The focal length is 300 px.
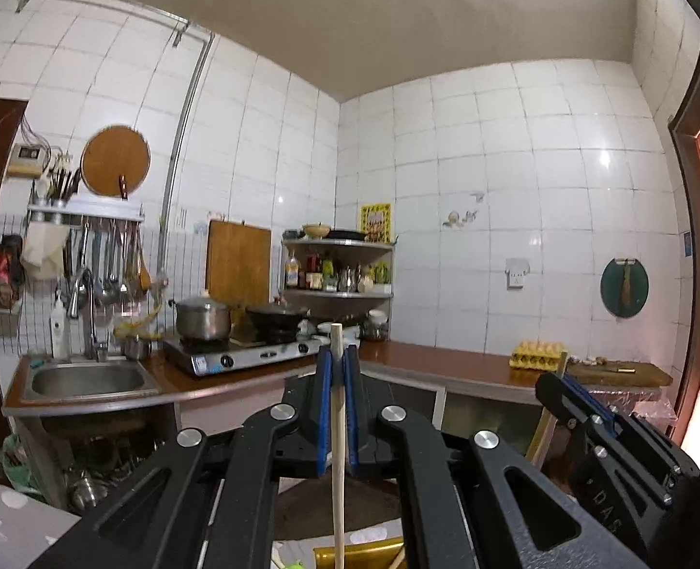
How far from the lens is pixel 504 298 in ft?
5.276

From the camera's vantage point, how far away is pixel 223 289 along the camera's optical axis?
61.21 inches

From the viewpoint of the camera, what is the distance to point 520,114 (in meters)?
1.491

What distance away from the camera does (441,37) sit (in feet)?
4.610

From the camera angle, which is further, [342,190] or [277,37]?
[342,190]

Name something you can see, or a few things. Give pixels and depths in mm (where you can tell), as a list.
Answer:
- steel sink (88,380): 704 mm
- yellow egg tray (538,353): 1235 mm
- gas stove (240,356): 1112 mm
- steel pot (204,319): 1100 mm
- brown table (458,366): 1387 mm
- pale wooden chopstick (337,457)

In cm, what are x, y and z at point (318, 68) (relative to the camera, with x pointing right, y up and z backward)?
(-22.5, 165.0, -184.5)

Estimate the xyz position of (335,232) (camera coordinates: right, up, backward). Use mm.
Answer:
(-91, 329, -1892)

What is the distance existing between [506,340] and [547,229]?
700 millimetres

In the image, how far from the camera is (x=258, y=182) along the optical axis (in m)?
1.747

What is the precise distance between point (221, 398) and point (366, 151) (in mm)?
2013

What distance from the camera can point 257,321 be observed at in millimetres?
1426

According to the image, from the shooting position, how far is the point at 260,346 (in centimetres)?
124.2

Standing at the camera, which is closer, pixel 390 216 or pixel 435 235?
pixel 435 235

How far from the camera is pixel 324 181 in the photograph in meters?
2.263

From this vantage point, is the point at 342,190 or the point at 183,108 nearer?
the point at 183,108

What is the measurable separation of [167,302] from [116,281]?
1.011 ft

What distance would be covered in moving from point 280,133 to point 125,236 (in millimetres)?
1278
